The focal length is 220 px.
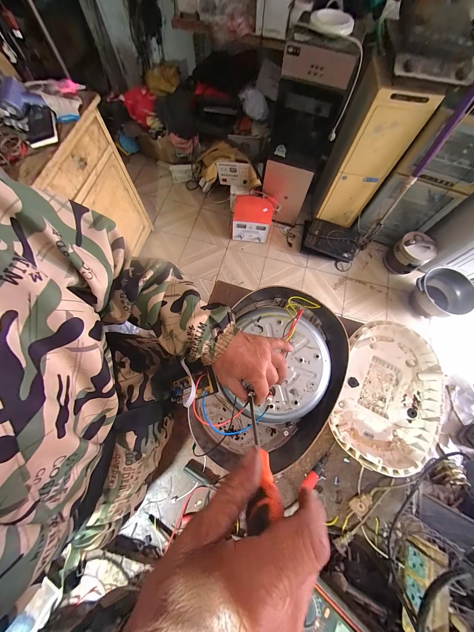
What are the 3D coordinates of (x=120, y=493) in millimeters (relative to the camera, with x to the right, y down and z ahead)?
(-178, 272, 337)

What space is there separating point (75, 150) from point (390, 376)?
4.201 feet

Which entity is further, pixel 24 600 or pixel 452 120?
pixel 452 120

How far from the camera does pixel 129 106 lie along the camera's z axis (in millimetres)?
1229

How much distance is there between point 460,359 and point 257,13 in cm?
215.7

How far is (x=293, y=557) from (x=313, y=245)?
1.592 m

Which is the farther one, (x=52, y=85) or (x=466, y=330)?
(x=466, y=330)

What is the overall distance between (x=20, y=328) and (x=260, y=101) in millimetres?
1605

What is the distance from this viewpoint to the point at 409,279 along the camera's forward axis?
5.015ft

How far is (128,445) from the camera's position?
0.334 m

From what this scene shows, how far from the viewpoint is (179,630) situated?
0.347 feet

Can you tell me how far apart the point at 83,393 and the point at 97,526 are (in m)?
0.240

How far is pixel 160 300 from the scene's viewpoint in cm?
32.5

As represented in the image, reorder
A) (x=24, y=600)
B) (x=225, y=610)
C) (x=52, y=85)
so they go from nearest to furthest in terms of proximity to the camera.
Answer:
(x=225, y=610) < (x=24, y=600) < (x=52, y=85)

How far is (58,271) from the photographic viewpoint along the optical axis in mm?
232

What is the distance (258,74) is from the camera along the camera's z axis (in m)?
1.092

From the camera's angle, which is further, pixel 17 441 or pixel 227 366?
pixel 227 366

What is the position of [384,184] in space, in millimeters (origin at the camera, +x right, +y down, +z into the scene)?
(858, -766, 1281)

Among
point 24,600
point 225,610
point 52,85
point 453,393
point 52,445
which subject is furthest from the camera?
point 453,393

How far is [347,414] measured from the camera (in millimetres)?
536

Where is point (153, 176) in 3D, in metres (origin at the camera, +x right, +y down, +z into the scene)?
(-0.559, -0.938, 1.475)

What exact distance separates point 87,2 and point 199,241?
4.123 feet

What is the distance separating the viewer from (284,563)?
110 millimetres
